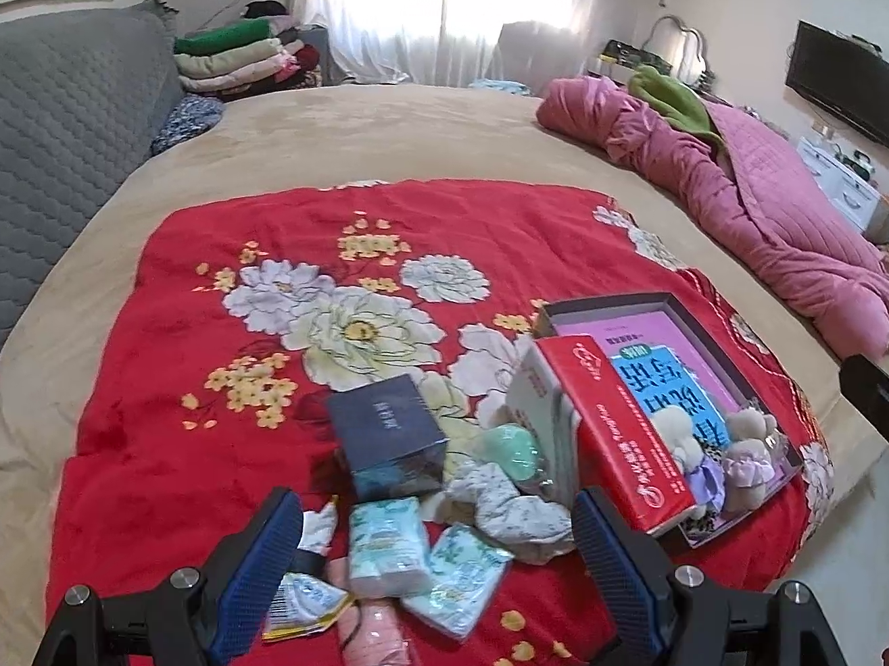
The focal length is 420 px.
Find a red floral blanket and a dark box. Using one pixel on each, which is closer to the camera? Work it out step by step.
Red floral blanket: at (261, 306), depth ≈ 46.6 cm
Dark box: at (393, 443), depth ≈ 28.9 cm
Depths: 28.9 < 46.6
Answer: dark box
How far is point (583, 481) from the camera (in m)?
0.28
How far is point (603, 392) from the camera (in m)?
0.30
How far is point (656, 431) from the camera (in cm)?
29.1
